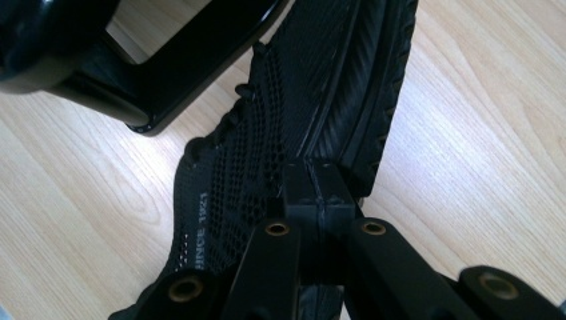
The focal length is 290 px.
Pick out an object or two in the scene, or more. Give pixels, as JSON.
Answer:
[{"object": "black knit-mesh sneaker", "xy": [280, 134]}]

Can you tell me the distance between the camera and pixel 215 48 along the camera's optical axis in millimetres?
197

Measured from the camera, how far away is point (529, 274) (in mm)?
186

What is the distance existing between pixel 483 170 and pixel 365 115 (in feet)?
0.505

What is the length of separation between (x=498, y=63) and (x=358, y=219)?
19.5 centimetres

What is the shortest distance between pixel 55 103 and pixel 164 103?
88mm

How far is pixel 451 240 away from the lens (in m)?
0.189

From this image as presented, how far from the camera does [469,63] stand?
0.650 ft

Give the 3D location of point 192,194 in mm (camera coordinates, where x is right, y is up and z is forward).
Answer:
(-49, -19, 158)

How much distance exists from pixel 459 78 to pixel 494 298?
18.8cm

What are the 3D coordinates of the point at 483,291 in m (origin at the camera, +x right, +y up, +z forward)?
(0.037, -0.024, 0.052)

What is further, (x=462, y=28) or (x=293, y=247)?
(x=462, y=28)

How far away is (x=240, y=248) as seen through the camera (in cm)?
9.6

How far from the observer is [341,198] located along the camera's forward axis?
0.250 feet

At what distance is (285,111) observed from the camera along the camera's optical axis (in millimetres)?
103

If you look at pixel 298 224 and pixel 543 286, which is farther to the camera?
pixel 543 286

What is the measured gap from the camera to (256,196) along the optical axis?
100 mm

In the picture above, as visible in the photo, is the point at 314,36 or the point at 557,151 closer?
the point at 314,36
